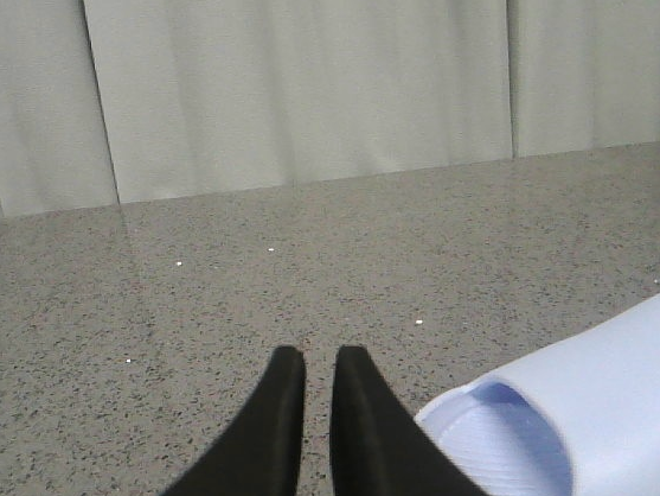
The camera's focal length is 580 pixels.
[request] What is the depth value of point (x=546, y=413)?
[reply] About 190 millimetres from the camera.
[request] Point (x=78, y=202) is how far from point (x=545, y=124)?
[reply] Approximately 516 millimetres.
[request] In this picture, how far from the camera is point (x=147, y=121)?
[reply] I'd say 593 millimetres.
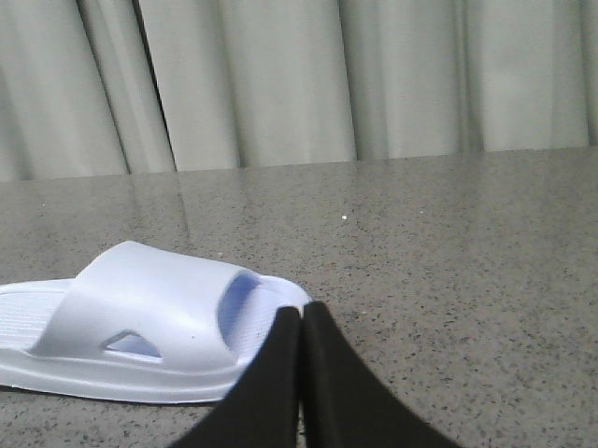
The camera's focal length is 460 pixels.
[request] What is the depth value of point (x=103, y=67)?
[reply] About 645 millimetres from the camera.
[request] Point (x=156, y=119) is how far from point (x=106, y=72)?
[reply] Approximately 94 millimetres.
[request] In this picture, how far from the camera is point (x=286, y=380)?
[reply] I'd say 79 millimetres.
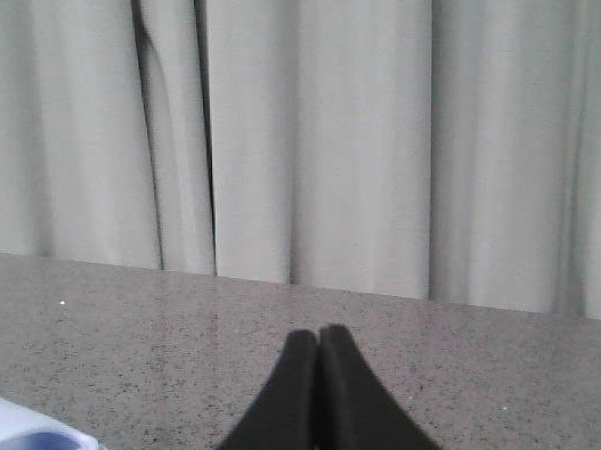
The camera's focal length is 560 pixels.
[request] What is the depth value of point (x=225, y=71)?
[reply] About 636 millimetres from the camera.
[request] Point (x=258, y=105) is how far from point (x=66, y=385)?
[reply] Approximately 349 millimetres.
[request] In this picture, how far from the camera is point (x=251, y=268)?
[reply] I'd say 695 millimetres.
